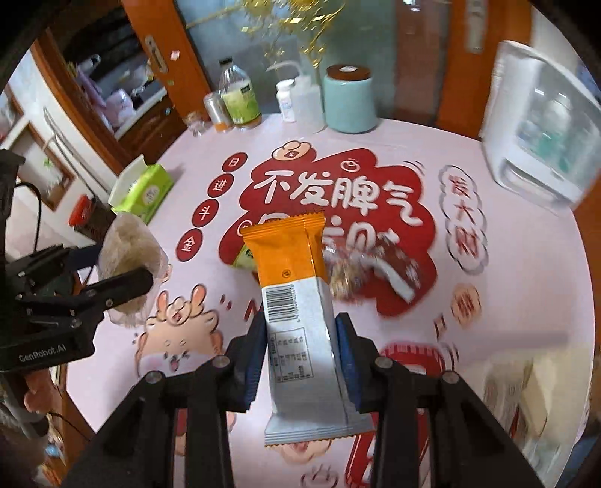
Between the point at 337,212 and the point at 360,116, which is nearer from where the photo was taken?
the point at 337,212

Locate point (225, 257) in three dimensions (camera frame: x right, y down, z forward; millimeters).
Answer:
(-115, -1, 337)

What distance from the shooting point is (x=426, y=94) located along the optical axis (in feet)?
1.22

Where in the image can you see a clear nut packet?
[361,270]

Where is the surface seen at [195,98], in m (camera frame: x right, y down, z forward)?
(-0.315, -0.474, 0.506)

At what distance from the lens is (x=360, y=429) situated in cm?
7.4

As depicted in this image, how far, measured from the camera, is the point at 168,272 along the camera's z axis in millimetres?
346

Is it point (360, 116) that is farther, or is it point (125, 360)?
point (360, 116)

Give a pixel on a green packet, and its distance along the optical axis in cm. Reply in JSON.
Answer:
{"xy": [245, 259], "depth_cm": 32.7}

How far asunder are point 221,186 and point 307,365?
400mm

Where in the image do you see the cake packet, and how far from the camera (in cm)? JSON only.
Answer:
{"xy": [127, 248], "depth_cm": 11.9}

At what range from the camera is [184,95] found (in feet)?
1.65

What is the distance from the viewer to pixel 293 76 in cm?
42.5

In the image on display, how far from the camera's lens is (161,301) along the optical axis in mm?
323

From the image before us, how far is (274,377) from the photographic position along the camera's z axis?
0.327ft

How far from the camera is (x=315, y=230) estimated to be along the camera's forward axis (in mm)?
129

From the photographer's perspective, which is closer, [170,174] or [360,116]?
[360,116]

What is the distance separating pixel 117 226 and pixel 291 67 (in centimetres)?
53.1

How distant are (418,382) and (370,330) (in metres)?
0.20

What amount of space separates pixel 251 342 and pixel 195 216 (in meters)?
0.36

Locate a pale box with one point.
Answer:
(526,390)
